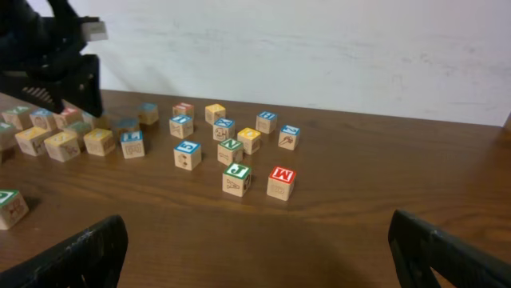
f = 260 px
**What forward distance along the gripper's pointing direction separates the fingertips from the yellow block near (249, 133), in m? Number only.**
0.330

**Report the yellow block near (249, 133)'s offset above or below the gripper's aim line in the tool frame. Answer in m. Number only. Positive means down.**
0.095

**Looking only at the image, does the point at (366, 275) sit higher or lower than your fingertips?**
lower

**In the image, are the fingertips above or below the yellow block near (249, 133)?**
below

